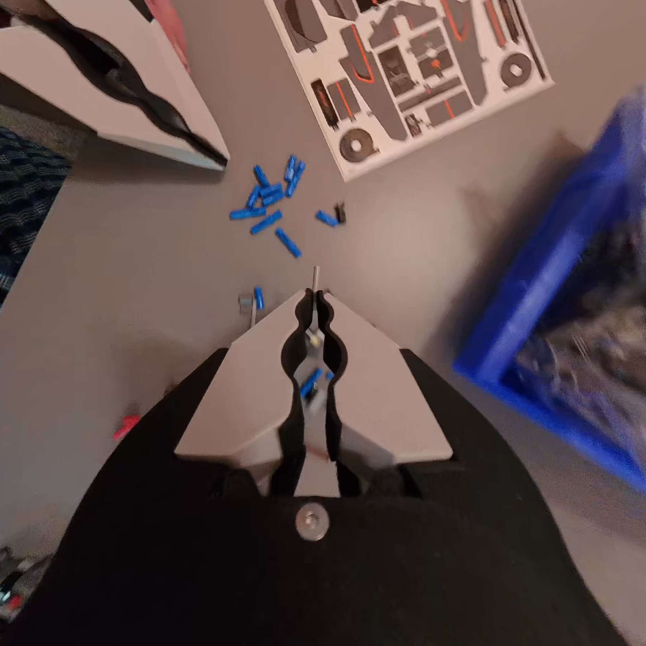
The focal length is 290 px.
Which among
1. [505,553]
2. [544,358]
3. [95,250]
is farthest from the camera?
[95,250]

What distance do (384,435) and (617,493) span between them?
30.8 centimetres

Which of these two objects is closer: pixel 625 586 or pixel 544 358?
pixel 544 358

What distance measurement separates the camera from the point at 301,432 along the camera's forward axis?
80 mm

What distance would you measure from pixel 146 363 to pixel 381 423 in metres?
0.195

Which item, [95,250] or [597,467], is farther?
[597,467]

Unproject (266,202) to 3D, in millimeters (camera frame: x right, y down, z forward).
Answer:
(-38, -82, 196)

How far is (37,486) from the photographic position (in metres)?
0.206

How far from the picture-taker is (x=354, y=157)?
0.204 meters

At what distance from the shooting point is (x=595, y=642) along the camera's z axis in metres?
0.041

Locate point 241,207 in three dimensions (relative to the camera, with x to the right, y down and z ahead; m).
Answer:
(-0.057, -0.080, 0.201)

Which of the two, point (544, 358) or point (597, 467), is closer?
point (544, 358)

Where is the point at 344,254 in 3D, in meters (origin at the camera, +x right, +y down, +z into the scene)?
(0.016, -0.049, 0.210)

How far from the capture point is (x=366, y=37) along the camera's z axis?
0.647ft

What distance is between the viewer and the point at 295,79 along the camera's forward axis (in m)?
0.196

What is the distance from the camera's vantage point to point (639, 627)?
0.256m

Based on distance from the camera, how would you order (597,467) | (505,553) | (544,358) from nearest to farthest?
(505,553) → (544,358) → (597,467)

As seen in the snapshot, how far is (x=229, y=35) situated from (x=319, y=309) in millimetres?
204

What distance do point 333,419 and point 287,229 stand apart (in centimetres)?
16.2

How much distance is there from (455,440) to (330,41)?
0.253 meters

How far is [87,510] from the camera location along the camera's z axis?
0.053 meters

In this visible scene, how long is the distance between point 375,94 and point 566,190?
14.0cm

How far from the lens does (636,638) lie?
0.842 ft
